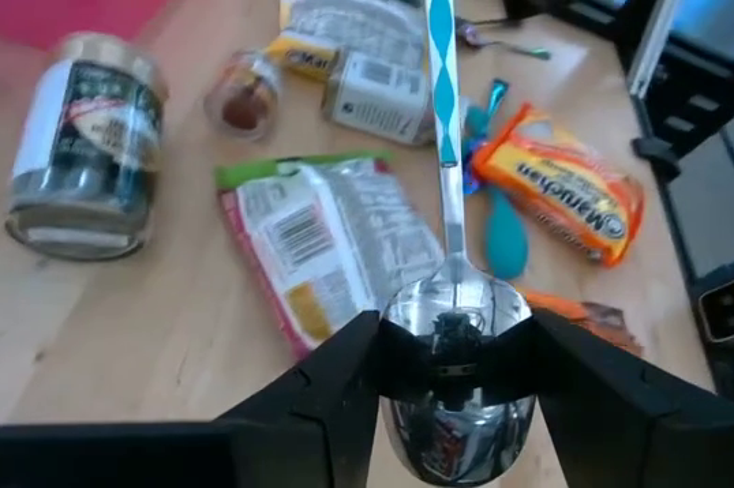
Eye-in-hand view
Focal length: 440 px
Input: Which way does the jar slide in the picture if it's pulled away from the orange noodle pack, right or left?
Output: Left
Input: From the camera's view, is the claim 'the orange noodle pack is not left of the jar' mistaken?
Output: No
